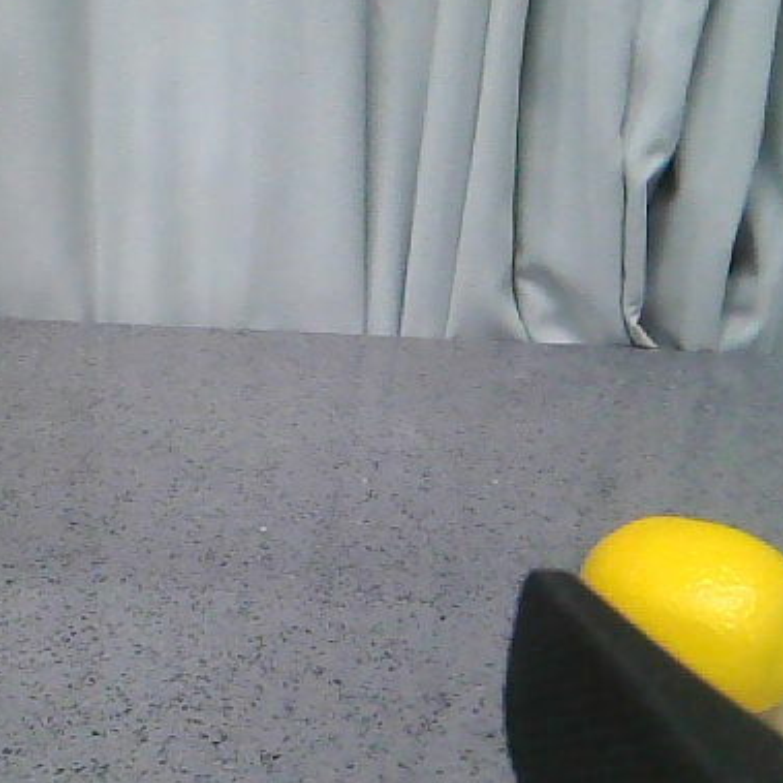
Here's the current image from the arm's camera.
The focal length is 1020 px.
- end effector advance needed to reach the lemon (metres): 0.200
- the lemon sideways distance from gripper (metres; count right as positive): +0.161
